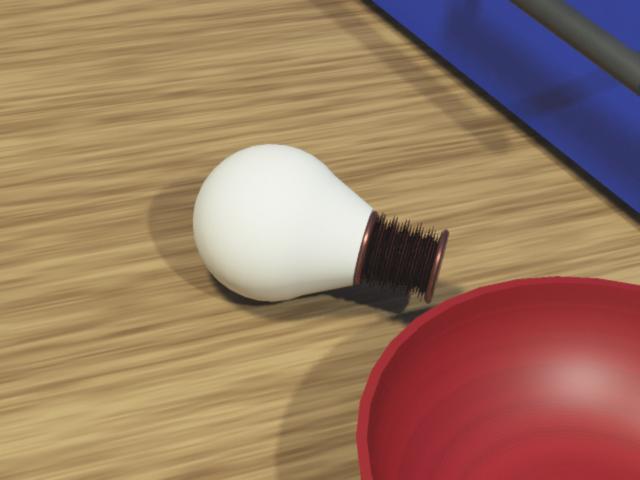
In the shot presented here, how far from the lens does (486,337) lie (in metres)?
0.472

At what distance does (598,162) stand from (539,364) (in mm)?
119

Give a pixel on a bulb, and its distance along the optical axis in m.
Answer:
(303, 231), 0.479 m

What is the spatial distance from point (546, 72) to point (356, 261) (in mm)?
136

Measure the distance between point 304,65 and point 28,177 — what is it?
13.4 cm

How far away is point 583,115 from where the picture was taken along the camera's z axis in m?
0.569

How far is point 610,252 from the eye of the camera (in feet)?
1.823

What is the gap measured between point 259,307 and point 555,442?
0.107 meters

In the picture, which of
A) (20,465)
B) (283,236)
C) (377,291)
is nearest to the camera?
(20,465)

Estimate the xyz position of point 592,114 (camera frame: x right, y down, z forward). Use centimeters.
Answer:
(10.1, -4.6, 56.5)

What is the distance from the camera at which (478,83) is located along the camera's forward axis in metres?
0.611

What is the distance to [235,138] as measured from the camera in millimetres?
578

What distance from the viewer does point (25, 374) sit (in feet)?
1.547

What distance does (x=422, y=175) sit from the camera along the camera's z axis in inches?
22.67

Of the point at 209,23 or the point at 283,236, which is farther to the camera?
the point at 209,23

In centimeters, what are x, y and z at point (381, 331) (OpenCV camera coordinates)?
(2.0, 3.0, 50.7)

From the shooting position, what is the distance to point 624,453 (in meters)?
0.474

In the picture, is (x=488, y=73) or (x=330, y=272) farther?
(x=488, y=73)
